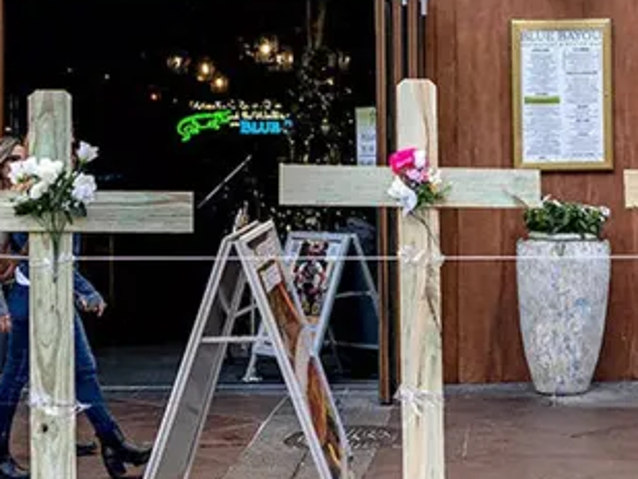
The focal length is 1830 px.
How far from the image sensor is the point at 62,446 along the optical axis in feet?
20.7

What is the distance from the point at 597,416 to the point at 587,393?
0.82m

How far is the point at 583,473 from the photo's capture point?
9.00 m

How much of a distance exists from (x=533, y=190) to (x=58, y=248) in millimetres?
1669

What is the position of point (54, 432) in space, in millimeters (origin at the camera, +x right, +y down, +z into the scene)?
(-869, 642, 6300)

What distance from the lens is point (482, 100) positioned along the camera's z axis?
12.1 m

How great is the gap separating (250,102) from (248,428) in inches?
180

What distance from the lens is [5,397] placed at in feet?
30.0

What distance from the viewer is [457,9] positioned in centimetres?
1205

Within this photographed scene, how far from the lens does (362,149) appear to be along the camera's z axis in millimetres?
12947

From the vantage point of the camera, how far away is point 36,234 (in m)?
6.34

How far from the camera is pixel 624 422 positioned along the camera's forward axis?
1051cm

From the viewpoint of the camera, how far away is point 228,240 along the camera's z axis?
763cm

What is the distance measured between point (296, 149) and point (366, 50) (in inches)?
42.7

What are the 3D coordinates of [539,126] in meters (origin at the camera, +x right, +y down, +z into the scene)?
(1.45, -0.74, 12.00)

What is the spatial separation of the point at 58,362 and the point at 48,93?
0.91m

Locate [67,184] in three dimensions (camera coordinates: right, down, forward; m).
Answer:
(-0.82, -0.18, 6.25)
